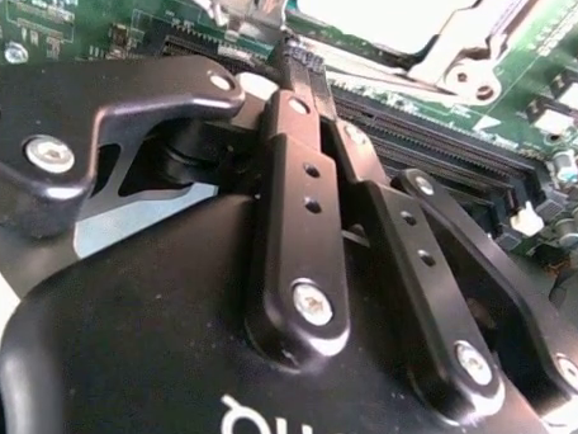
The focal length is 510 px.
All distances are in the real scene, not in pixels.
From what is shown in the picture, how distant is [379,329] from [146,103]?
0.055 meters

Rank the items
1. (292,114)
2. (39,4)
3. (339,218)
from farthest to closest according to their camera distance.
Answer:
1. (39,4)
2. (292,114)
3. (339,218)

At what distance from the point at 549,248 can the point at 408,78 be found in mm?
108

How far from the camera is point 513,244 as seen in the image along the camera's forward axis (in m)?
0.186

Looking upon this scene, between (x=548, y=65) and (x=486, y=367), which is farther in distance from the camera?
(x=548, y=65)

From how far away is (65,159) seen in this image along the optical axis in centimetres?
6.9

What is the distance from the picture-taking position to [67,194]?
2.58 inches

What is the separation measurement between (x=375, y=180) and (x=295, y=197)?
1.19 inches

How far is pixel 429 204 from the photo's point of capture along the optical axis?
107 millimetres

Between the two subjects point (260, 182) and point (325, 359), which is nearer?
point (325, 359)

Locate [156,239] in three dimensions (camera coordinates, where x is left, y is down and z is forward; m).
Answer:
(0.018, 0.003, 0.068)

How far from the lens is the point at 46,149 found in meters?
0.068

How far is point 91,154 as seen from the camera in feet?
0.237

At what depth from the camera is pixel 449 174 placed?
0.184 m

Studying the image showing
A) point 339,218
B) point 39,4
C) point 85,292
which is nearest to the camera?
point 85,292

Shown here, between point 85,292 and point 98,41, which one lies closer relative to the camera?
point 85,292

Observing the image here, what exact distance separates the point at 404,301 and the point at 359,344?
0.011 metres

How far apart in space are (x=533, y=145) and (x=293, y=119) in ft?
0.351

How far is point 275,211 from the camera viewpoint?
0.250 feet

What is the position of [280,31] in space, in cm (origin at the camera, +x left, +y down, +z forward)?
(0.3, -5.4, 14.7)

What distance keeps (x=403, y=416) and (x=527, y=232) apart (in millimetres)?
135

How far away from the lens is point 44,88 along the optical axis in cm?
7.7

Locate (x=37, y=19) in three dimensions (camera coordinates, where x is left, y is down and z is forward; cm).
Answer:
(7.9, -6.2, 15.2)
